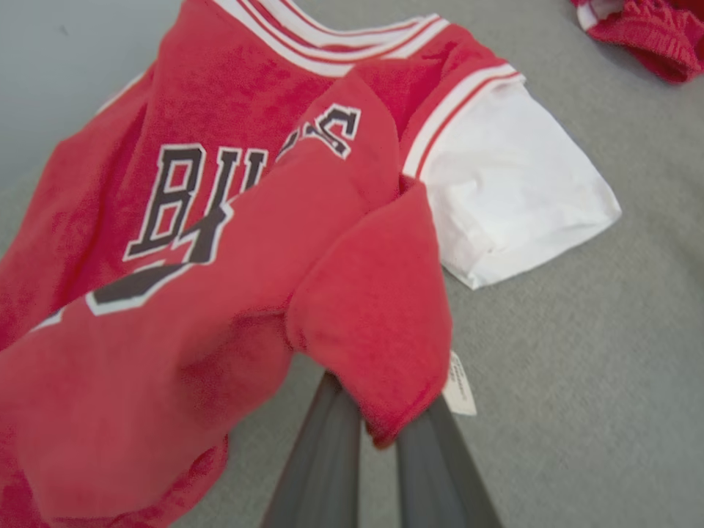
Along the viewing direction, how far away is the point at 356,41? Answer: That's 0.226 metres.
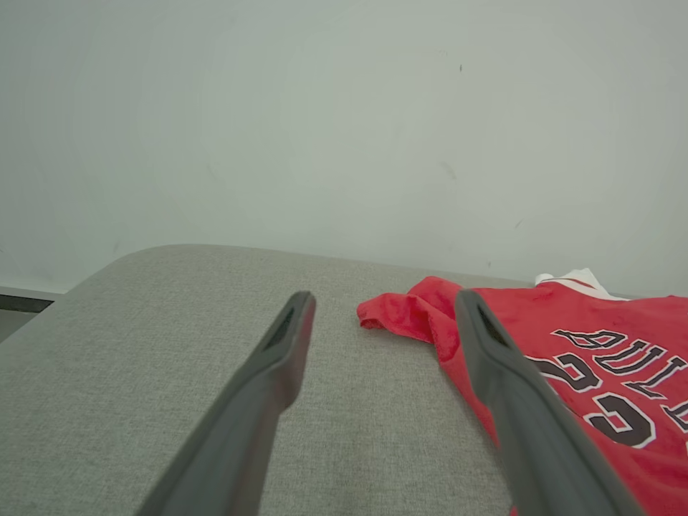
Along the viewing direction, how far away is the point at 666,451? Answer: That's 0.201 metres.
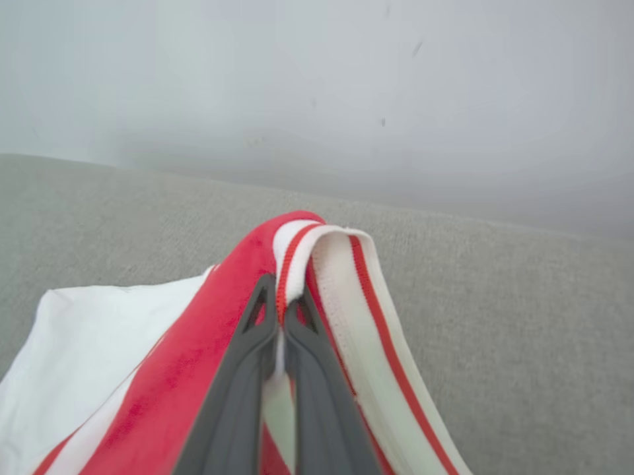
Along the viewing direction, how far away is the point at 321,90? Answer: That's 0.400 metres.
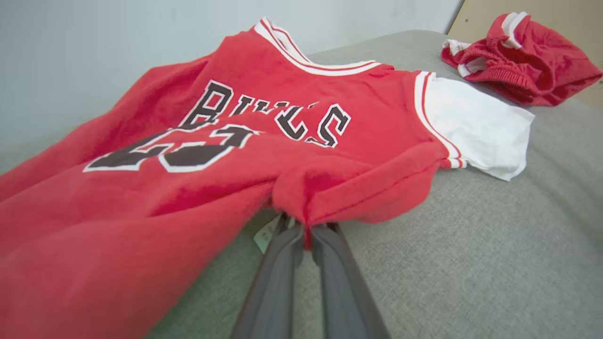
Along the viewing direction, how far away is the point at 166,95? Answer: That's 0.186 metres.
